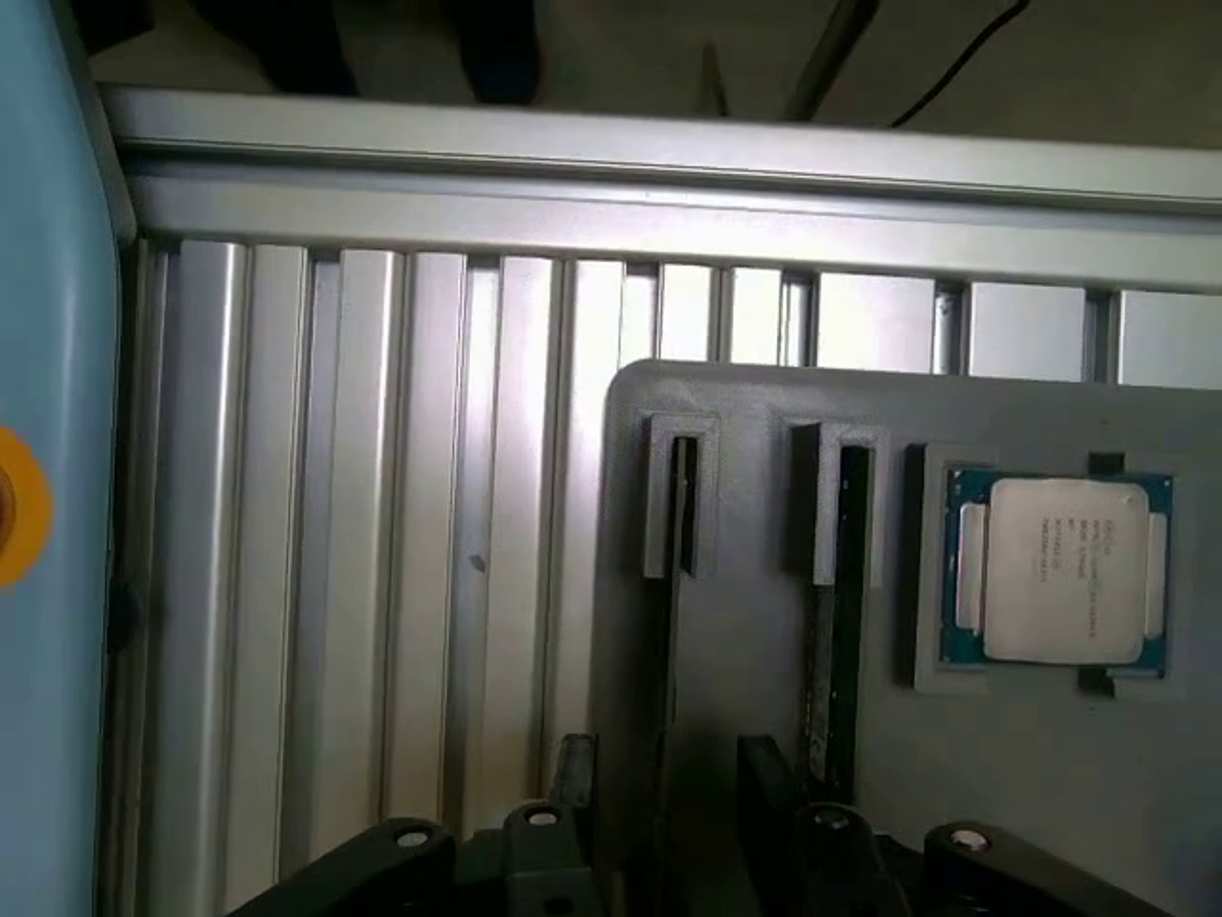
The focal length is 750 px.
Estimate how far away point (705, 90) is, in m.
1.029
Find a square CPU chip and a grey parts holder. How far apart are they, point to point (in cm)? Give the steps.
Square CPU chip: at (1054, 581), depth ≈ 17.0 cm
Grey parts holder: at (1096, 772), depth ≈ 18.4 cm
Difference in the image plane ≈ 5.3 cm
Depth difference = 18.4 - 17.0 = 1.4 cm
Distance = sqrt(difference in the image plane^2 + depth difference^2) = sqrt(5.3^2 + 1.4^2) = 5.5 cm
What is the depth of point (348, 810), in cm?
18.9
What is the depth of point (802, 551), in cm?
18.3
